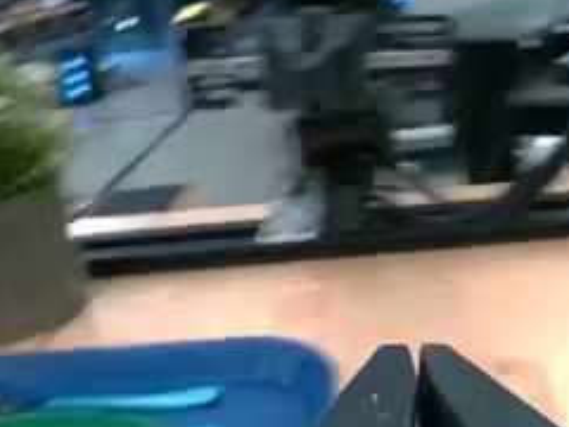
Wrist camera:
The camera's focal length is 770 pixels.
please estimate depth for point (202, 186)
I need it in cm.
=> 379.7
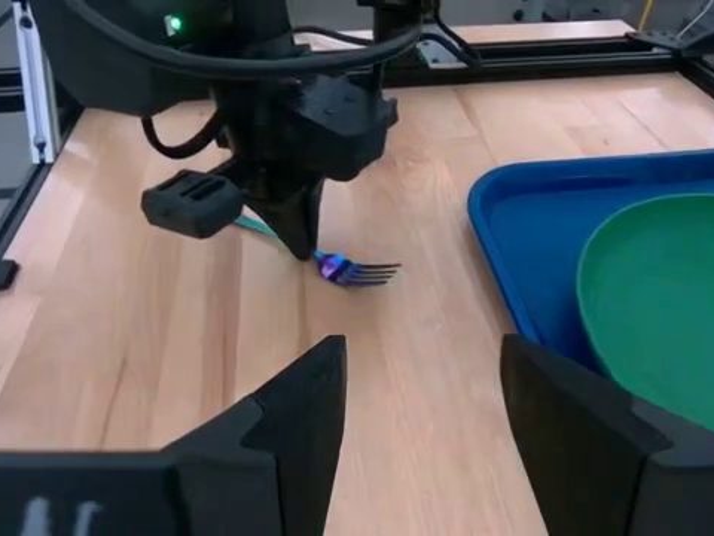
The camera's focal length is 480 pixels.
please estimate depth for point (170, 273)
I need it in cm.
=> 34.9
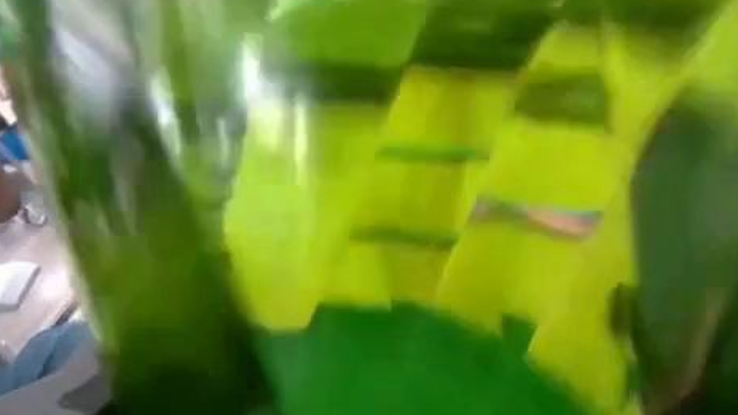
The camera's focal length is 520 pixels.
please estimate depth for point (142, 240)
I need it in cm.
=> 5.9
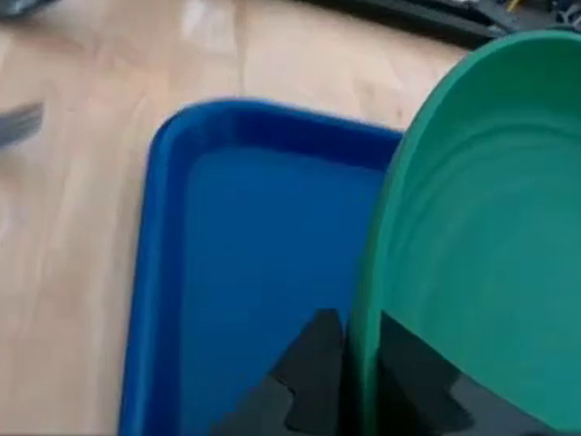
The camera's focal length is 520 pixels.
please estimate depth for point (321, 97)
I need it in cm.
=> 37.1
